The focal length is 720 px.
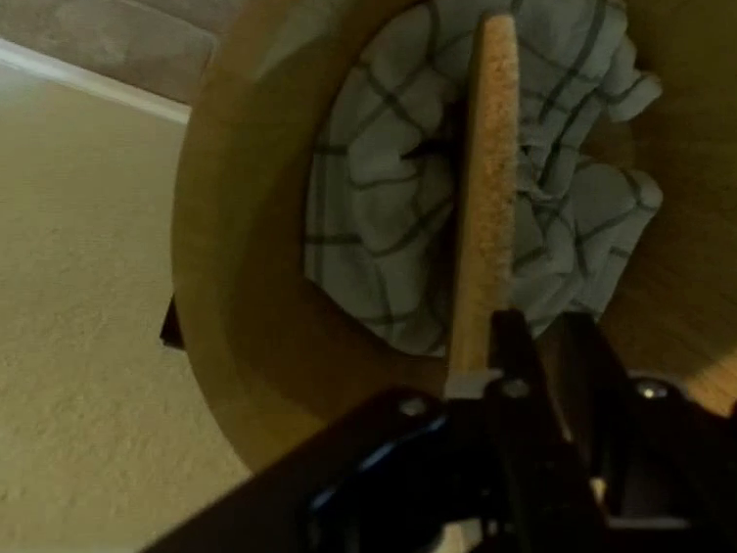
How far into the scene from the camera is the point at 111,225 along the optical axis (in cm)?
55.6

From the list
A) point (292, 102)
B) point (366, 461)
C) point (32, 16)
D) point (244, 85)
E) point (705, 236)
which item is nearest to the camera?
point (366, 461)

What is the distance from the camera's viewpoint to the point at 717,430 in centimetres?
11.2

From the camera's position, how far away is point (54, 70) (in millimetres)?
953

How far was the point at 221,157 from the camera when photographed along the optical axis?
0.753 feet

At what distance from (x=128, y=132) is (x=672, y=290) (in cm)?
65.6

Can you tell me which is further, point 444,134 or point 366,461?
point 444,134

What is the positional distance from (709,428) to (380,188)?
0.21 meters

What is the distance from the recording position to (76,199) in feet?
1.90

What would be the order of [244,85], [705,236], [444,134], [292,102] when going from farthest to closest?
[705,236]
[444,134]
[292,102]
[244,85]

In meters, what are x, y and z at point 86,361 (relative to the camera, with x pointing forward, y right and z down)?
(0.372, -0.142, 0.043)

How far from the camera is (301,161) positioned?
0.30 metres

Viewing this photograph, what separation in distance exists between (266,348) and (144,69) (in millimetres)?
847

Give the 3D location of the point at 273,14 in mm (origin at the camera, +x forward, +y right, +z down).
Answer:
(217, -28, -78)

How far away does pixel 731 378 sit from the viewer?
345 millimetres

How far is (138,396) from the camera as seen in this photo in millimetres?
359

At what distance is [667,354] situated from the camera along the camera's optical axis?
371mm

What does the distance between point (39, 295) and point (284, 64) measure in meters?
0.26

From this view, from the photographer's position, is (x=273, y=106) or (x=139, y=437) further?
(x=139, y=437)

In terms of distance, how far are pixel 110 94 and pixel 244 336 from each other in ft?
2.64

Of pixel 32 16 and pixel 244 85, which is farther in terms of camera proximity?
pixel 32 16

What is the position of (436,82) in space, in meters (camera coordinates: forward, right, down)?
(0.293, 0.028, -0.079)

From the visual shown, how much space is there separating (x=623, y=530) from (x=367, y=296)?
23.7cm
